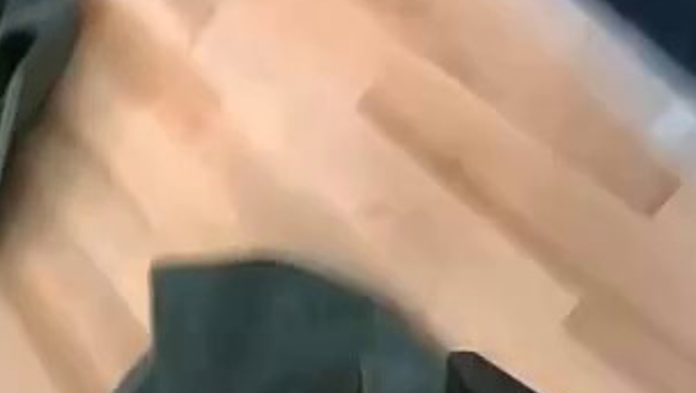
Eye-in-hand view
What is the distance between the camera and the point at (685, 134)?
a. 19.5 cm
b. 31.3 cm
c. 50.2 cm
b
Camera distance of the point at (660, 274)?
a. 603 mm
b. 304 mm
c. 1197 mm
b
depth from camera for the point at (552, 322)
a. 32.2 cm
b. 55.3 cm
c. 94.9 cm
a
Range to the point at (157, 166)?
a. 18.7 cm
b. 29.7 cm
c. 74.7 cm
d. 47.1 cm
d
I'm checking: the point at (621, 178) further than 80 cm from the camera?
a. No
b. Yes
a
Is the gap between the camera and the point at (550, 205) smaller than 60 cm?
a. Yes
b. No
a
